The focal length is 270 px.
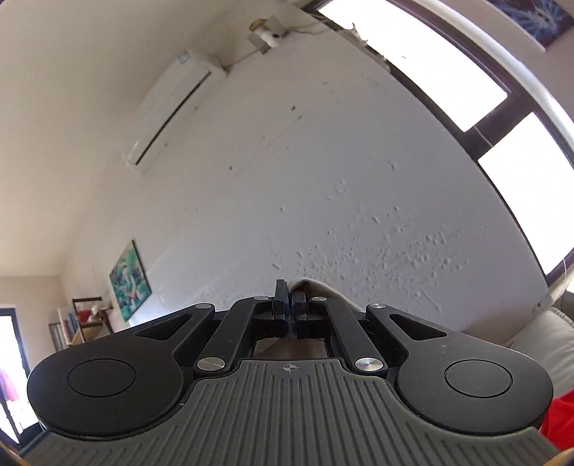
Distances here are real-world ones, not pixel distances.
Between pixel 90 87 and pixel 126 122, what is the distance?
399 mm

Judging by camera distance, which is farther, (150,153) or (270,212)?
(150,153)

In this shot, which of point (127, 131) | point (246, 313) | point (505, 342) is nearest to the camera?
point (246, 313)

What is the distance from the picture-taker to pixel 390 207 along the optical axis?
88.3 centimetres

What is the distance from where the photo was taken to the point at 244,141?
3.822ft

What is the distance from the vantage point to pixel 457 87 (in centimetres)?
82.9

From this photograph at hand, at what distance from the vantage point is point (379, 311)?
0.09m

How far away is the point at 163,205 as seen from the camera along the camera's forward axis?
1397mm

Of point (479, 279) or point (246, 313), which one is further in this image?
point (479, 279)

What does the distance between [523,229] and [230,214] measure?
4.008 feet

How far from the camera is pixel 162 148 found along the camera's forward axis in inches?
56.48

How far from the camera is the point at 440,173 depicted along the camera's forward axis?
80.6 centimetres

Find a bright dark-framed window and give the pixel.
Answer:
(466, 82)

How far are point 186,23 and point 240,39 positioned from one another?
1.198 ft

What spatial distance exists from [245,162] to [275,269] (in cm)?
48.8

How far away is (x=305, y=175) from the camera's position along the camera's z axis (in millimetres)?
1031

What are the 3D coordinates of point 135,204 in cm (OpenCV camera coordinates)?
(-103.9, -14.9, 153.5)

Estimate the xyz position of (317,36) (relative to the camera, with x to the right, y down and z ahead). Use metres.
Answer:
(0.115, -0.914, 1.037)
